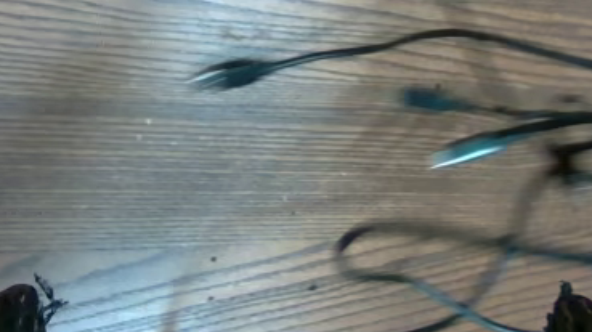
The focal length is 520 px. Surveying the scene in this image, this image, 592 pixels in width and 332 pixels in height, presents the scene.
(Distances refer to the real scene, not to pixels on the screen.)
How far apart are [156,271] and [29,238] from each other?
75mm

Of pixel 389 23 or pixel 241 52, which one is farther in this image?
pixel 389 23

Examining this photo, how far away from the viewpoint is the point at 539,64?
0.369 metres

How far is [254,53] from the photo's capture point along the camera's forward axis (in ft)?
1.025

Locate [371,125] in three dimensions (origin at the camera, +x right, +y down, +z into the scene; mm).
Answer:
(50, -27, 344)

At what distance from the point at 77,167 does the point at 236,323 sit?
142mm

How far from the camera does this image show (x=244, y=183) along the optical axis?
0.329m

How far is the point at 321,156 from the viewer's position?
0.339 metres

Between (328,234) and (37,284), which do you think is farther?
(328,234)

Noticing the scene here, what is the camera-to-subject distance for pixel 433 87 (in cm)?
35.0

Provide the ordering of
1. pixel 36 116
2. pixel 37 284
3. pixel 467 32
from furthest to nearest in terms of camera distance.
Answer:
pixel 467 32 → pixel 37 284 → pixel 36 116

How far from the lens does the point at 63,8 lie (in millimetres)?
279

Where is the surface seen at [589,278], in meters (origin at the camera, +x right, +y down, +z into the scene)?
(0.240, 0.091, 0.426)

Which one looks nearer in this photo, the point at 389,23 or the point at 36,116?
the point at 36,116

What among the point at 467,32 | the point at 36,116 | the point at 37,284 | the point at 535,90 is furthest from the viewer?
the point at 535,90

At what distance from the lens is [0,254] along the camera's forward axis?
0.984 feet

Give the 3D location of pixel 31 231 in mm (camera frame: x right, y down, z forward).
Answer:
(-151, 37, 302)

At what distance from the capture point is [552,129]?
1.261 feet

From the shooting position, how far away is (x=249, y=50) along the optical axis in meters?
0.311

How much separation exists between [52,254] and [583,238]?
0.386m

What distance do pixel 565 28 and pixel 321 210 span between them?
221 millimetres

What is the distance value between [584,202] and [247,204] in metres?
0.269

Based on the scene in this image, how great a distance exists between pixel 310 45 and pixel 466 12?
4.42 inches
